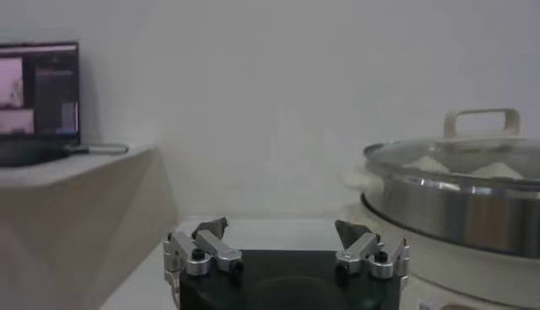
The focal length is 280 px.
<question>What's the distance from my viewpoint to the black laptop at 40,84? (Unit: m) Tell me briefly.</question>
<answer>I'd say 0.675 metres.</answer>
